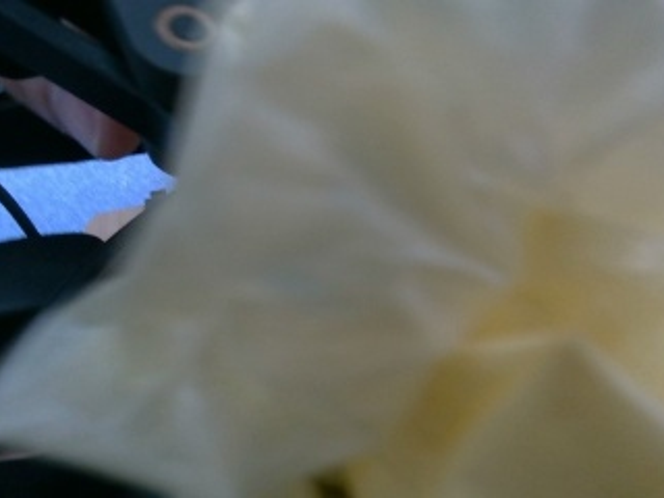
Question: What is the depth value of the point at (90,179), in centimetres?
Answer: 138.5cm

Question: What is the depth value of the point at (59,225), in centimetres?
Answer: 127.9cm

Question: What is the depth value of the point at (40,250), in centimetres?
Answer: 46.7cm

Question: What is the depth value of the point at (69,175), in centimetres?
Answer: 139.2cm

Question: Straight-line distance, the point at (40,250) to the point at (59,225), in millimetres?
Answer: 936mm

